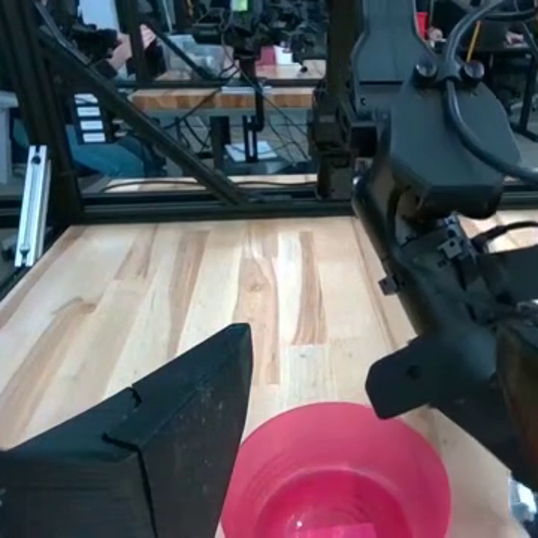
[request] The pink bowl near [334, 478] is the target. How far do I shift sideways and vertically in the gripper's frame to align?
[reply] 0.5 inches left, then 6.9 inches down.
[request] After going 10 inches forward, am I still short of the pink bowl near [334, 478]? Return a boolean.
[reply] false
